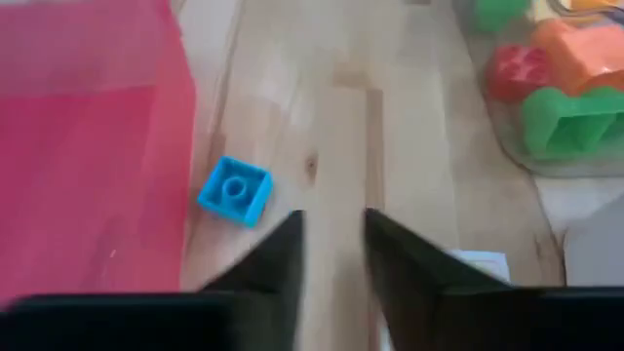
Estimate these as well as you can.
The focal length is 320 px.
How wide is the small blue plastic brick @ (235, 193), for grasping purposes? ~3.5 centimeters
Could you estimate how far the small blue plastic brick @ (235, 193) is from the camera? ~19.0 centimeters
